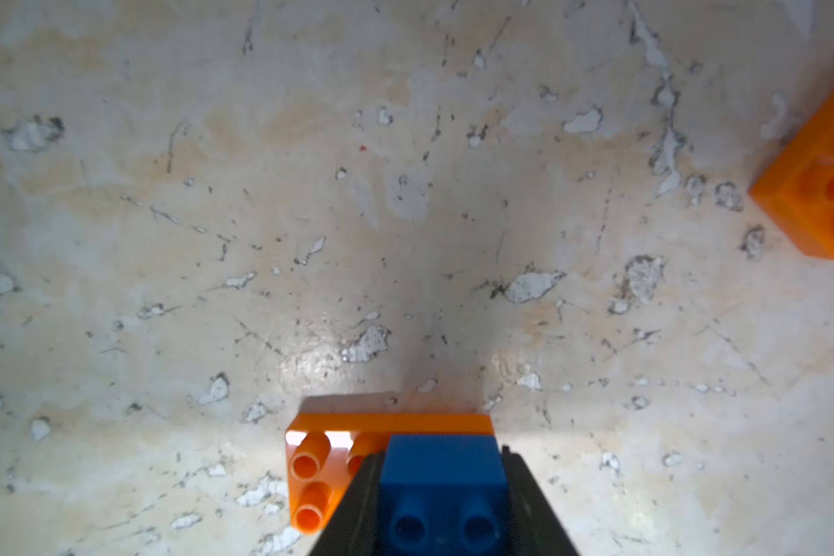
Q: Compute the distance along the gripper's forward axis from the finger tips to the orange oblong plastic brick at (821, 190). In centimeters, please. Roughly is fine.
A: around 3 centimeters
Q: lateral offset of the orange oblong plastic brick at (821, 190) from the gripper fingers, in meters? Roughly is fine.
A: right: 0.11 meters
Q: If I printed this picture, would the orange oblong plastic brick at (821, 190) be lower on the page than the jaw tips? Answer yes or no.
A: no
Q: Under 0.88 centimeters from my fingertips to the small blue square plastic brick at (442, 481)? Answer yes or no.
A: no
